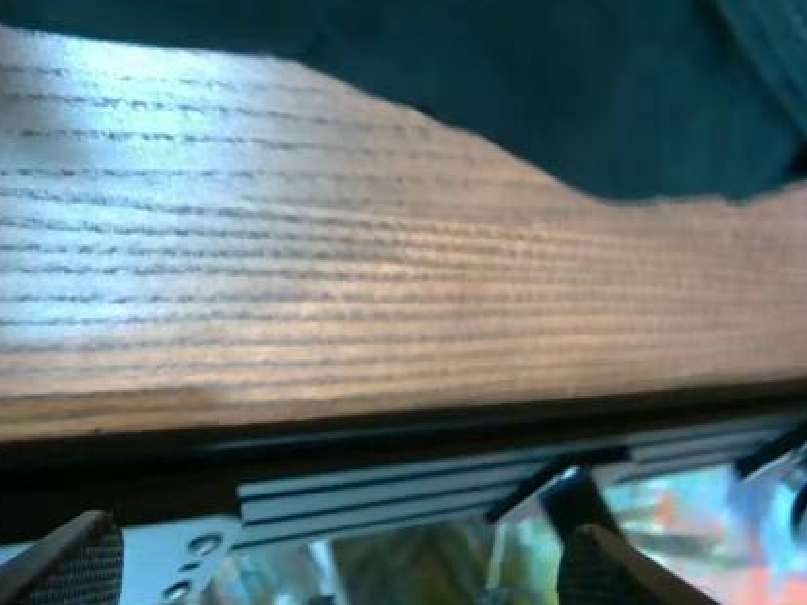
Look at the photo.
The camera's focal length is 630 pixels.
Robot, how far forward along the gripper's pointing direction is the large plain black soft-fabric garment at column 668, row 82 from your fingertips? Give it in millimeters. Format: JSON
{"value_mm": 57}
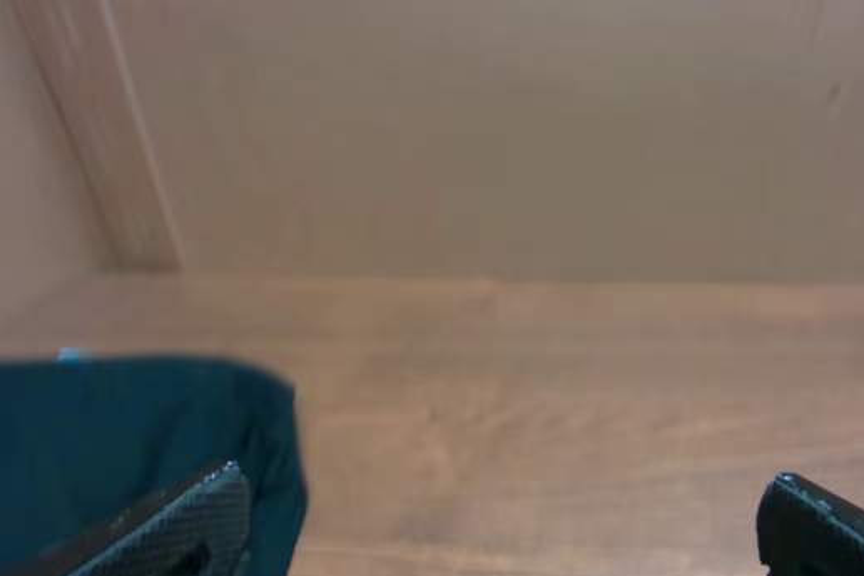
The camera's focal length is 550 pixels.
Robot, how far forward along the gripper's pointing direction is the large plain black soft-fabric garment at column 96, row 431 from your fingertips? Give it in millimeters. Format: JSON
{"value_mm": 196}
